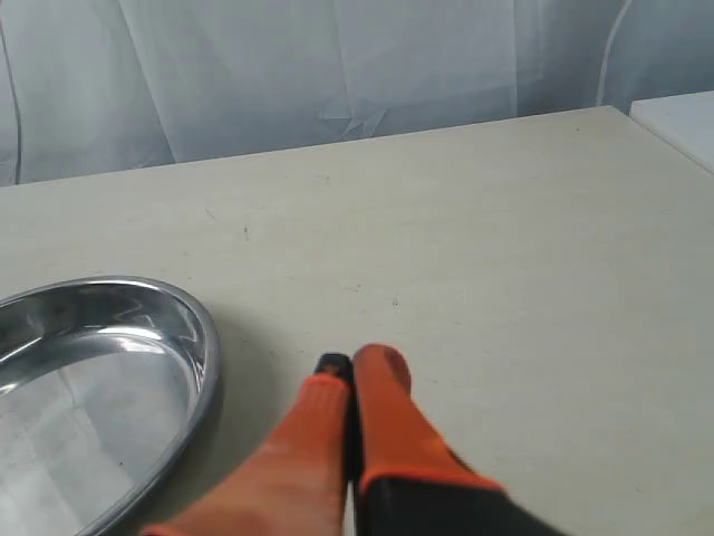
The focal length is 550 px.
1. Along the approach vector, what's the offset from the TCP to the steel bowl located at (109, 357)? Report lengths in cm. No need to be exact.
Measured along the approach axis, the fingertips are short of the steel bowl located at (109, 357) by 24 cm.
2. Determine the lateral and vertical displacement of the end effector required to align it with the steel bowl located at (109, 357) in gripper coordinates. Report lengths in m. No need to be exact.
To line the gripper up with the steel bowl located at (109, 357) in its own frame, it should move 0.17 m left and 0.14 m down.
